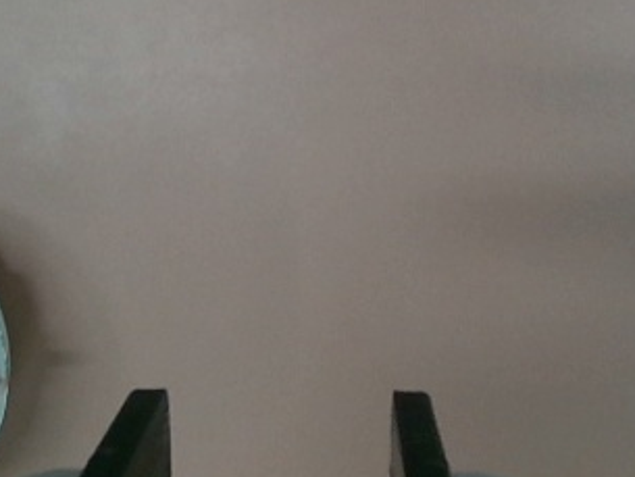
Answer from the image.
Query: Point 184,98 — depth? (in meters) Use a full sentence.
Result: Point 184,98 appears at a camera distance of 0.577 meters.
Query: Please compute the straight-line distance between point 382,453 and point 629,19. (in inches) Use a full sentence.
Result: A straight line from point 382,453 to point 629,19 would be 14.2 inches long.
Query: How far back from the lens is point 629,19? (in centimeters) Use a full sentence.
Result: Measured from the camera, point 629,19 is 54.7 centimeters away.
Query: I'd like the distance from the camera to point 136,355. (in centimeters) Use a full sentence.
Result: Along the camera's viewing axis, point 136,355 is 61.8 centimeters out.
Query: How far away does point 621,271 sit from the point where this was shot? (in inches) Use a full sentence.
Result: Point 621,271 appears at a camera distance of 22.9 inches.
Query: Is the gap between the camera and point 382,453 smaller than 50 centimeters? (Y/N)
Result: N
